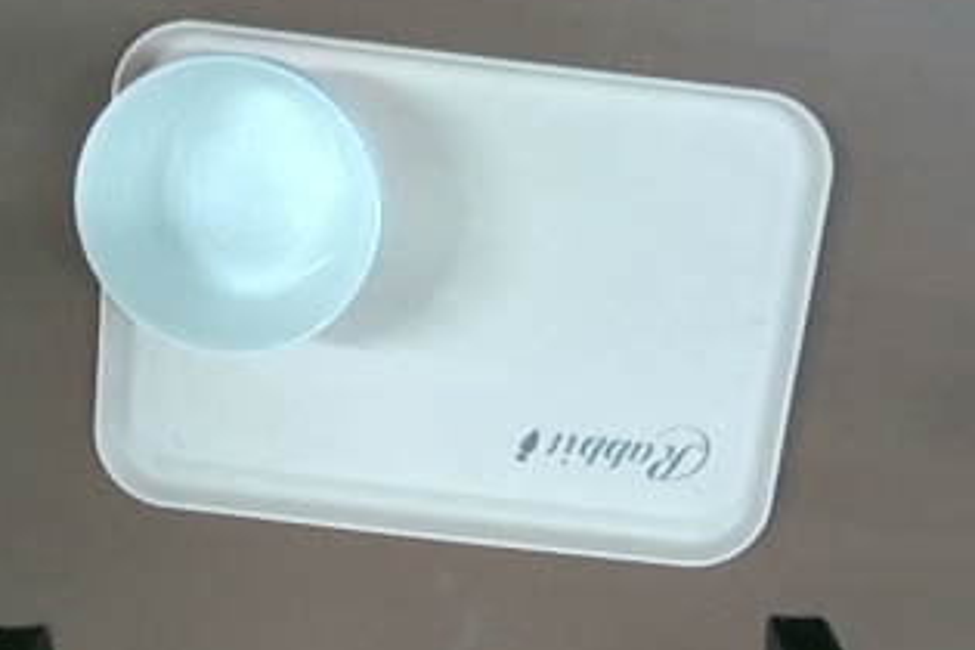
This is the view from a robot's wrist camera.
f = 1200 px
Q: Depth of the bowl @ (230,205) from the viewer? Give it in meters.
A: 0.507 meters.
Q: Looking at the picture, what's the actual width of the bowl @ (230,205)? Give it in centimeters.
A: 11.9 centimeters.
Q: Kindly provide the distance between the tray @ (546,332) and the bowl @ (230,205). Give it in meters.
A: 0.148 meters.
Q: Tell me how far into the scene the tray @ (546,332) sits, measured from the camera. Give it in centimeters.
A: 53.3 centimeters.
